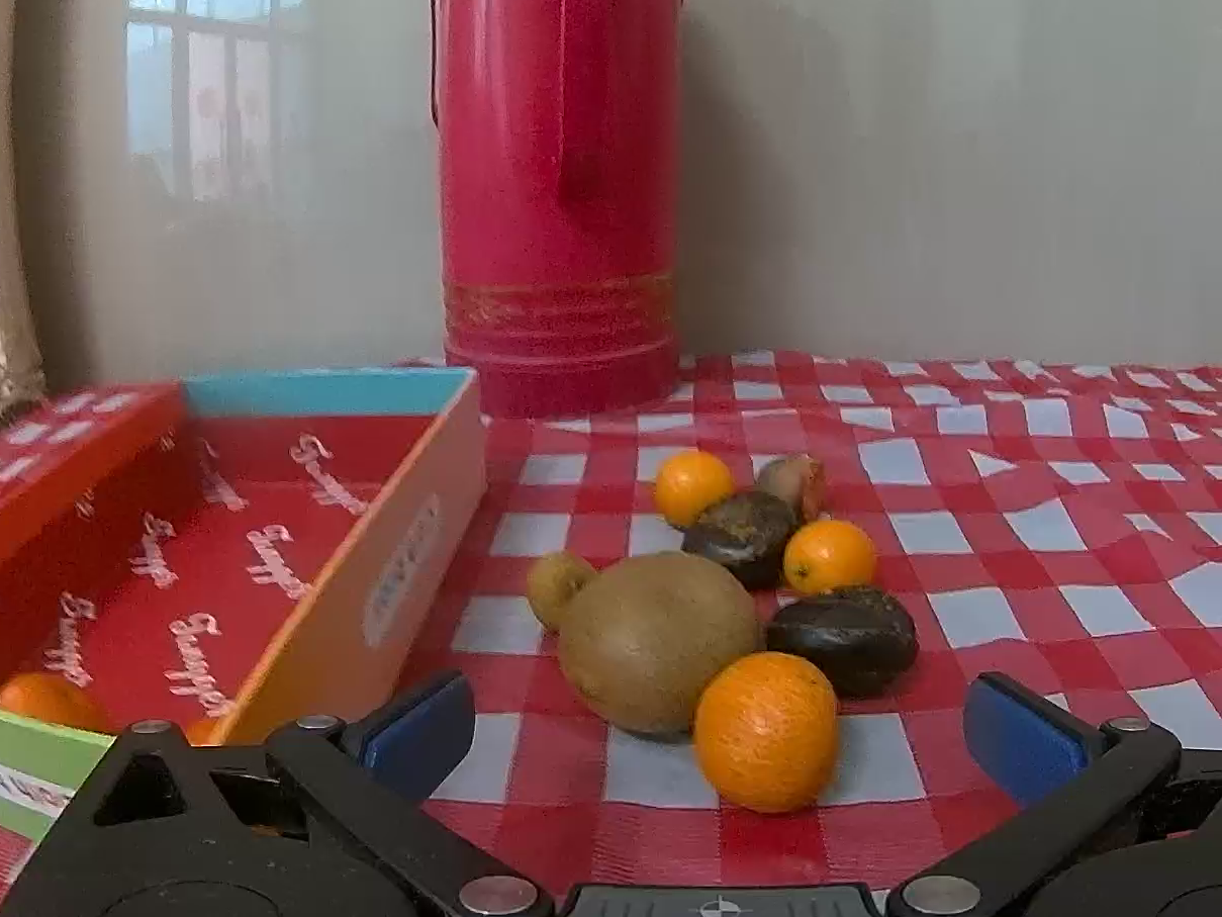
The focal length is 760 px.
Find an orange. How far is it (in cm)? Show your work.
Position in the image: (768, 716)
Edge pixels: (693, 732), (837, 732)
Size in pixels = 837 − 693 = 144 px
Physical size ≈ 3.5 cm
Depth = focal length × physical size ÷ size in pixels = 760 × 3.5 ÷ 144 = 18.5 cm
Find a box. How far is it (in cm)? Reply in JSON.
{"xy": [228, 556], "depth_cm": 27.3}
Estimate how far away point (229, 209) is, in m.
0.49
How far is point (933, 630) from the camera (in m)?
0.26
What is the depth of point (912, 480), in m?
0.36
